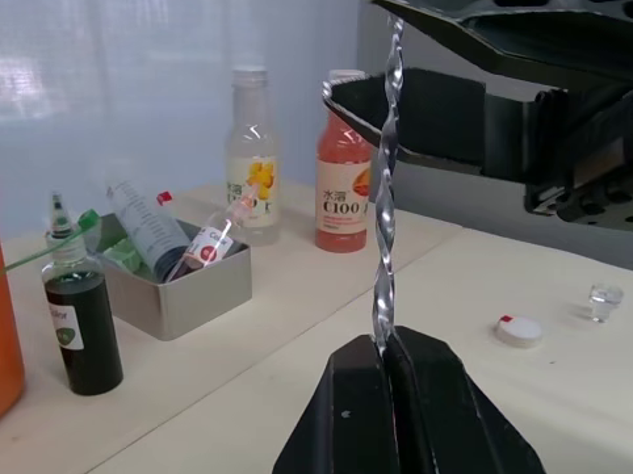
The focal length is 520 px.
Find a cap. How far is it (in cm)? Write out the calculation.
Pixel: (519, 331)
Edges: (495, 329), (541, 334)
Size in the image = sqrt((541 - 495)^2 + (334 - 329)^2) = 46 px
True size ≈ 3.9 cm
Distance = focal length * true size / size in the image = 520 * 3.9 / 46 = 44.1 cm
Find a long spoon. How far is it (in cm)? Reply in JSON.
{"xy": [386, 183], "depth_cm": 11.1}
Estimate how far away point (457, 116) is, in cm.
16.3
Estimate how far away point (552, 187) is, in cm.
16.9
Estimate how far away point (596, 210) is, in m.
0.158
